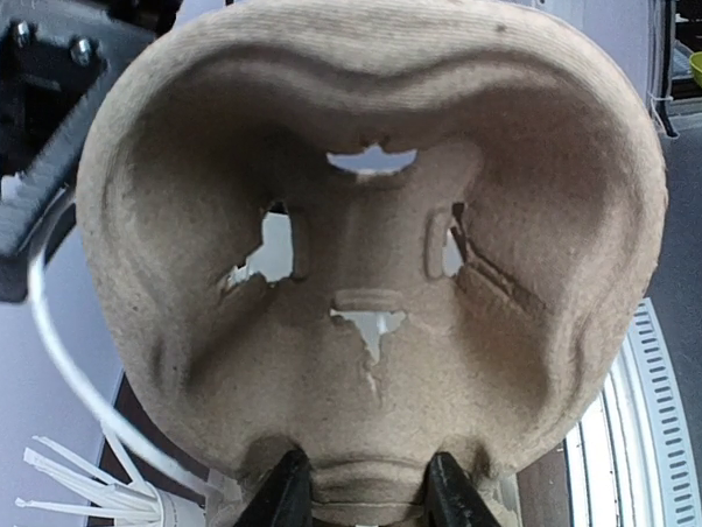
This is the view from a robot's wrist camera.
The range from the camera to the surface at (392, 299) is 10.5 cm.
The depth of the surface at (633, 210) is 5.4 cm.
The surface at (576, 239) has a depth from the camera of 6.6 cm.
From where the picture was taken, the surface at (21, 216) is about 7.8 cm away.
Measured from the camera, the surface at (570, 334) is 6.8 cm away.
Comparing the surface at (53, 452) and the surface at (499, 150), the more distant object is the surface at (53, 452).
